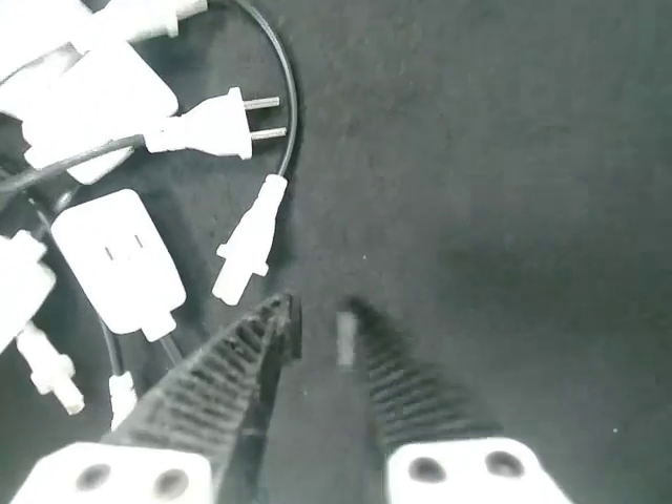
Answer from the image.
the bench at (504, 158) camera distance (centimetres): 18.7
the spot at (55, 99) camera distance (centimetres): 16.9
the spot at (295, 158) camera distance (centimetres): 19.0
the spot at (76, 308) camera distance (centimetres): 19.9
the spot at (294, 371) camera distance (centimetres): 19.9
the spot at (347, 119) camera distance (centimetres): 18.8
